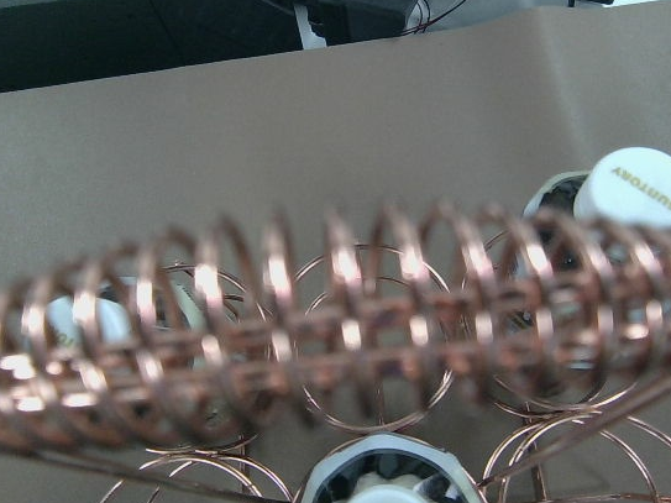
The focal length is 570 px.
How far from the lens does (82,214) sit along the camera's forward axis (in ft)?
1.396

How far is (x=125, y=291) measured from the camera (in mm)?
208

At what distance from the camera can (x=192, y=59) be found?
50.0 centimetres

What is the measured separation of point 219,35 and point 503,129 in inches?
9.68

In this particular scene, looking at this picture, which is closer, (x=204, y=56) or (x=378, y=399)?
(x=378, y=399)

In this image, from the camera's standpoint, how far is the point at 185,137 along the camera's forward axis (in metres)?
0.438

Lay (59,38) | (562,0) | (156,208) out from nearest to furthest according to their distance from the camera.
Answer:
1. (156,208)
2. (59,38)
3. (562,0)

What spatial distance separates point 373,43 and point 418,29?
0.098 metres

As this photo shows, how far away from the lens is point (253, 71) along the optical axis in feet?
1.485

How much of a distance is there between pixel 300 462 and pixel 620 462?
0.188 m

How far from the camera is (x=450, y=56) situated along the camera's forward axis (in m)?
0.439

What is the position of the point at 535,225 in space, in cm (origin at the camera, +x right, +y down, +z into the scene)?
(6.7, -0.9, 19.1)

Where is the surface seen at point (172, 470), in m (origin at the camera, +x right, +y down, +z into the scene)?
(-0.100, 0.134, 0.358)

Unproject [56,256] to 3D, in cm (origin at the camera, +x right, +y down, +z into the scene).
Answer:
(-20.1, 0.3, 41.6)

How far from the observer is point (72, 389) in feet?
0.463

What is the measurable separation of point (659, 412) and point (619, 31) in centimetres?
28.0

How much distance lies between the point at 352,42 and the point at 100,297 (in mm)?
350

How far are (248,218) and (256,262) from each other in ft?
0.113

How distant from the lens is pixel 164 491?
35.6 cm

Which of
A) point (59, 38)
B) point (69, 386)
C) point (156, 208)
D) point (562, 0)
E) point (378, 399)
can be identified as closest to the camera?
point (69, 386)

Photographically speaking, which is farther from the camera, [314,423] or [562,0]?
[562,0]

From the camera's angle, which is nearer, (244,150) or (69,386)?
(69,386)

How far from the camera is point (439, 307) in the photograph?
14.6cm
